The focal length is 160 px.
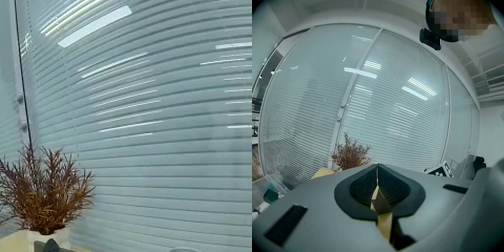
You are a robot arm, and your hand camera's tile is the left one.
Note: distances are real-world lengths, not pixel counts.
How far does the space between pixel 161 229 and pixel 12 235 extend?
0.458 meters

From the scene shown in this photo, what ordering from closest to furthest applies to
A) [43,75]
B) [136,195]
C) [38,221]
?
[38,221], [136,195], [43,75]

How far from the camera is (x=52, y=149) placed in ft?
1.391

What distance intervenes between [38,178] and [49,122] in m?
0.198

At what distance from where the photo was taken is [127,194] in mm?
351

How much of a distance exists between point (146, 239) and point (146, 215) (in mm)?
61

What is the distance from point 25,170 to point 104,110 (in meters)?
0.228

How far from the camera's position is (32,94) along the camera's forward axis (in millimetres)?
461

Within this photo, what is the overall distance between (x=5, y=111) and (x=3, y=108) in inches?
0.90

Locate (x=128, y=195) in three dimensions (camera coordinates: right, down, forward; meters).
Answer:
(0.014, 0.154, 0.350)

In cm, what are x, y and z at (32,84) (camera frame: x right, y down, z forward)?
(-28.2, -15.2, 46.4)

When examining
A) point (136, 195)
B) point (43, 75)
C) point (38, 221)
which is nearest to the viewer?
point (38, 221)

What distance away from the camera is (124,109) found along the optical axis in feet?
1.212

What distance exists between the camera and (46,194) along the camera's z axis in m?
0.269

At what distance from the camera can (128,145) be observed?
1.182ft

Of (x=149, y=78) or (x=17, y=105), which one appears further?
(x=17, y=105)

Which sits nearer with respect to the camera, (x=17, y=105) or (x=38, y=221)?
(x=38, y=221)

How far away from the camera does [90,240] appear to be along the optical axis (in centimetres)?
36.6

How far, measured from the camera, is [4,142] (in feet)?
1.642

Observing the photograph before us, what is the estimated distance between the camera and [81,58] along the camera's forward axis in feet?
1.355

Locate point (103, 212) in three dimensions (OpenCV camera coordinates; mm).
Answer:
(-45, 216, 366)

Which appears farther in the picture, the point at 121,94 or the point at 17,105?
the point at 17,105

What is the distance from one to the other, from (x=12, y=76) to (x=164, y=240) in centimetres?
68.9
